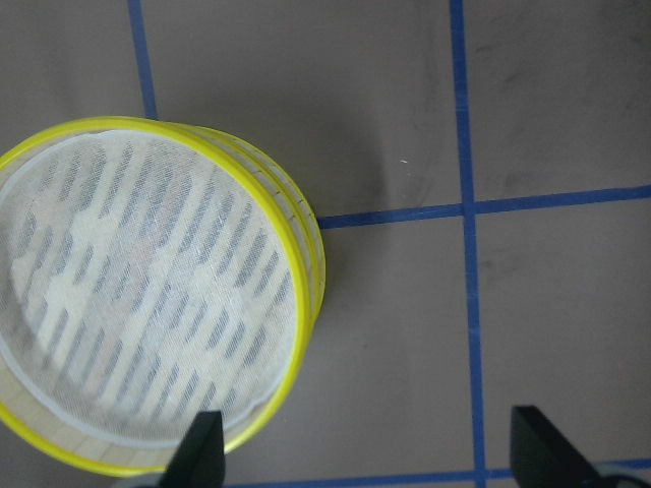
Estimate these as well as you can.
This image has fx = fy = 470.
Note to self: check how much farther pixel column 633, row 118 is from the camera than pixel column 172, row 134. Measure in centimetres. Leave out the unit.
10.4
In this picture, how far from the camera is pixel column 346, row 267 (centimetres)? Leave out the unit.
38.8
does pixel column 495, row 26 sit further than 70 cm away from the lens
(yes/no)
No
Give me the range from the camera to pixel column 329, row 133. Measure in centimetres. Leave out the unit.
36.7
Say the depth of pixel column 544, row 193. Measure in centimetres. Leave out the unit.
36.8
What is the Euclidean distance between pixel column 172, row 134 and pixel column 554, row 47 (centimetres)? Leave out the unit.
28.2
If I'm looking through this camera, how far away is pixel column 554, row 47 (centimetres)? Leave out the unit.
34.7
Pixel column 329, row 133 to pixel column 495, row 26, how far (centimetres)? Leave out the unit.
14.6
